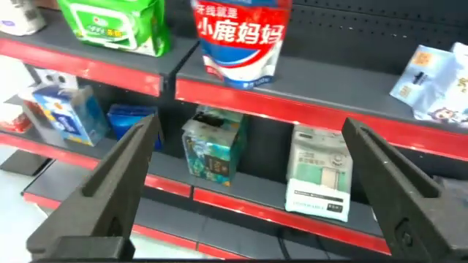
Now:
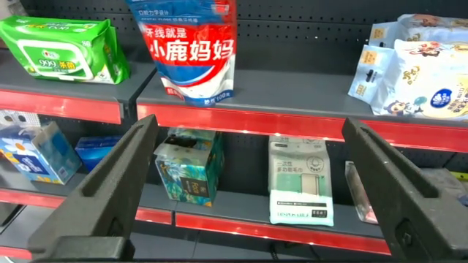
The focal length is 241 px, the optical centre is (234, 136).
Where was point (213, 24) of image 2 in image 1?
[267, 7]
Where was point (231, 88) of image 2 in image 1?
[271, 73]
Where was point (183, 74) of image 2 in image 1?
[226, 54]
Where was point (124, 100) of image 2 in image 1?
[165, 73]
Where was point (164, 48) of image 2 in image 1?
[213, 27]
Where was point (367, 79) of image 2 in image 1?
[414, 82]
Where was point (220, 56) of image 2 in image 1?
[267, 41]
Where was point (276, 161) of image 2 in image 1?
[299, 151]
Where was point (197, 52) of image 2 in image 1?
[245, 35]
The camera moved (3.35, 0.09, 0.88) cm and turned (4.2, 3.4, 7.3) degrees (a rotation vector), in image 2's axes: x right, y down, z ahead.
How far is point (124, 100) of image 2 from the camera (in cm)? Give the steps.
Match in image 1: (165, 73)
Lens distortion: small
Corrected for the turn = (165, 73) rotated by (-4.2, -3.4, -7.3) degrees = (144, 101)
Shift in x = 144 − 124 = 20 px
Pixels from centre = 144 − 234 = -90 px
Depth = (focal length × move right − pixels from centre × move ahead) ÷ shift = (241 × 3.35 − (-90) × 0.88) ÷ 20 = (807.35 − (-79.2)) ÷ 20 = 886.55 ÷ 20 = 44.3 cm
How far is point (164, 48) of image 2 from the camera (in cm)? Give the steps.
Match in image 1: (213, 27)
Lens distortion: small
Corrected for the turn = (213, 27) rotated by (-4.2, -3.4, -7.3) degrees = (187, 51)
Shift in x = 187 − 164 = 23 px
Pixels from centre = 187 − 234 = -47 px
Depth = (focal length × move right − pixels from centre × move ahead) ÷ shift = (241 × 3.35 − (-47) × 0.88) ÷ 23 = (807.35 − (-41.36)) ÷ 23 = 848.71 ÷ 23 = 36.9 cm
